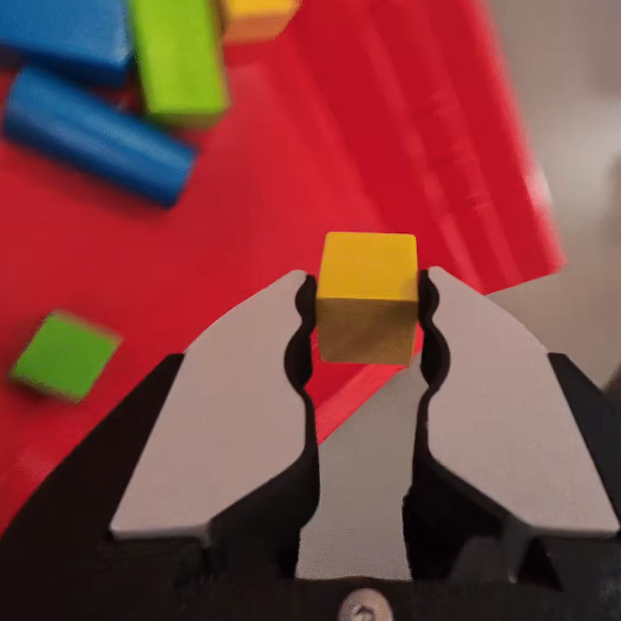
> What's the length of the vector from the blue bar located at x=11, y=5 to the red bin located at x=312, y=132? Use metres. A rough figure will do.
roughly 0.13 metres
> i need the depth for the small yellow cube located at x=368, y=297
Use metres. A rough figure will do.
The small yellow cube located at x=368, y=297 sits about 0.12 metres away.
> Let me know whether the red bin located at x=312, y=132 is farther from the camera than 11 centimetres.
Yes
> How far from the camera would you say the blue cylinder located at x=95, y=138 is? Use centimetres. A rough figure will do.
I'd estimate 18 centimetres.
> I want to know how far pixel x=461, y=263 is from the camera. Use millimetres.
Around 233 millimetres.
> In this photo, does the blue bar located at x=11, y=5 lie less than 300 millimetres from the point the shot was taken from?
Yes
